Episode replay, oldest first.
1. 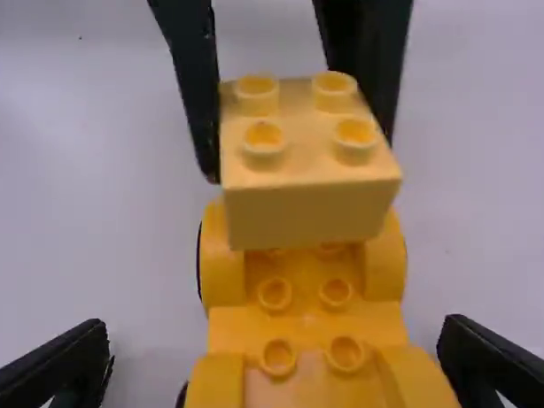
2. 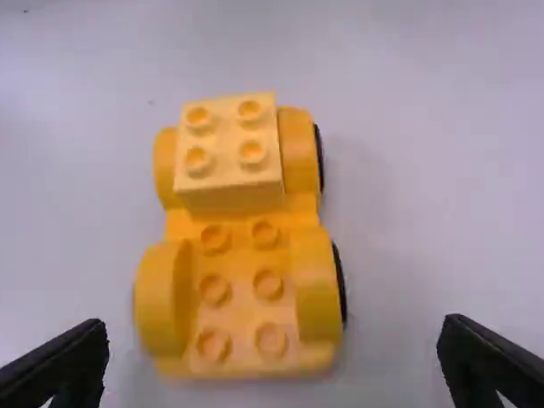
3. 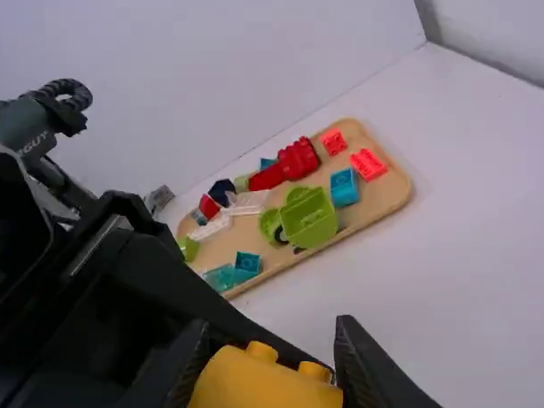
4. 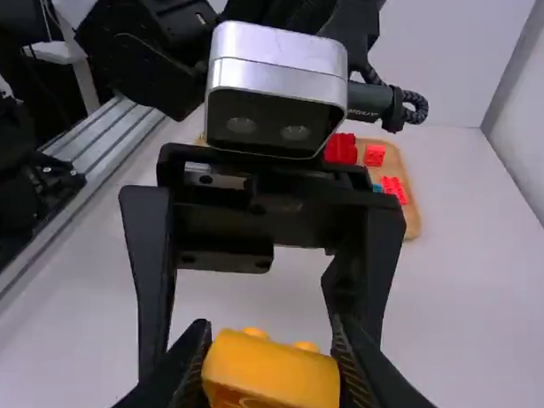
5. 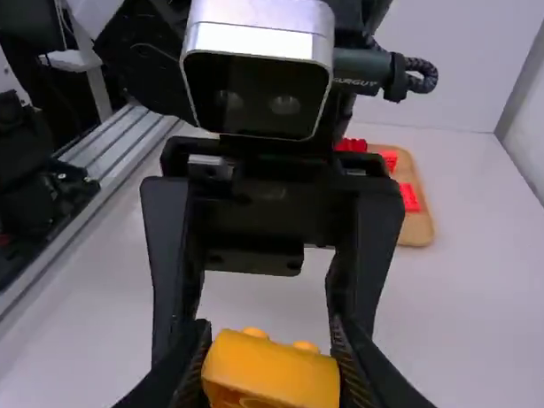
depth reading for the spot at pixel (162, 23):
19 cm
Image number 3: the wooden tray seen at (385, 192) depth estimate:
43 cm
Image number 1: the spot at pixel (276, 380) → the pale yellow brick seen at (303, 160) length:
5 cm
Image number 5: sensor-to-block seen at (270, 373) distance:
8 cm
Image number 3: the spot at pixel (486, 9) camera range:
49 cm
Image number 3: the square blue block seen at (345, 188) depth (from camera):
45 cm
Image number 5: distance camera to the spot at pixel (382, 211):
13 cm
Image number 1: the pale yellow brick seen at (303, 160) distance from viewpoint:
6 cm
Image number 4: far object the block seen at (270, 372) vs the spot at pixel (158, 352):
the spot at pixel (158, 352)
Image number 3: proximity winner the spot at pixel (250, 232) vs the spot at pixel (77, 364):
the spot at pixel (77, 364)
